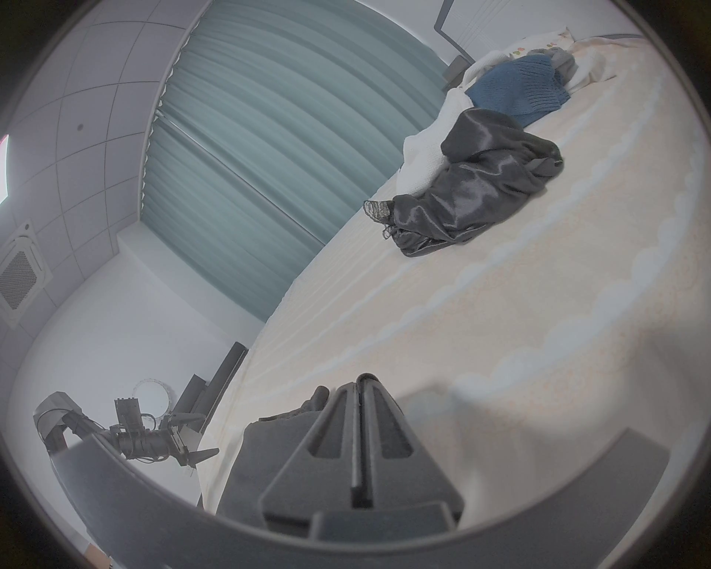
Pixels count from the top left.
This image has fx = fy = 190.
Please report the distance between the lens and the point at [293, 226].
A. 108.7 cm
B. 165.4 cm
B
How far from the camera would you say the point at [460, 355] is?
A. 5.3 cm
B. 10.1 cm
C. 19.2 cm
B
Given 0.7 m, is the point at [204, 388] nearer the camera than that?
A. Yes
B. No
B
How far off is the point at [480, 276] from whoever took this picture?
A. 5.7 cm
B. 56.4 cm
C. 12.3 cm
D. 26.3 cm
C
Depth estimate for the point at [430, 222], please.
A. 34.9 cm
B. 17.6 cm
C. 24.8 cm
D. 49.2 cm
B
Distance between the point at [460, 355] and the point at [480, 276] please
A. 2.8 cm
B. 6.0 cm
B
